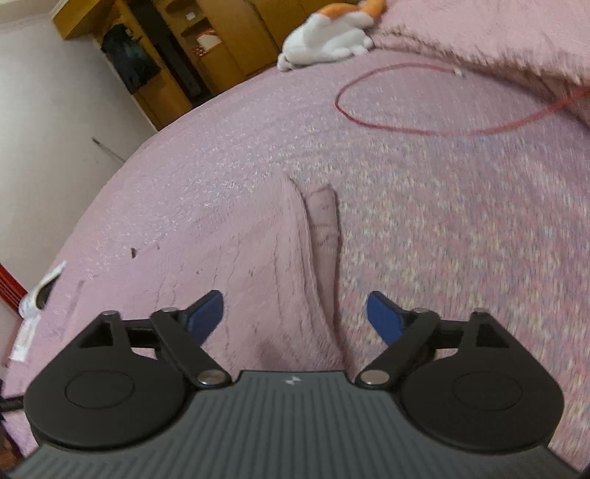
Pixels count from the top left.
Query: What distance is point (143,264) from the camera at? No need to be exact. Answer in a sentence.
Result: From where the picture was taken, point (143,264) is about 376 mm away.
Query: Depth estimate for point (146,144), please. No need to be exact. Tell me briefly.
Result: Looking through the camera, point (146,144) is about 1315 mm away.
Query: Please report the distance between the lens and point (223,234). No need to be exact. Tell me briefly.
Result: Measured from the camera, point (223,234) is 330 mm away.
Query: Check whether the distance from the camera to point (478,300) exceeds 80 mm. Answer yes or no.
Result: Yes
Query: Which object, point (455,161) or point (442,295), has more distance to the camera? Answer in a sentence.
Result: Of the two, point (455,161) and point (442,295), the farther is point (455,161).
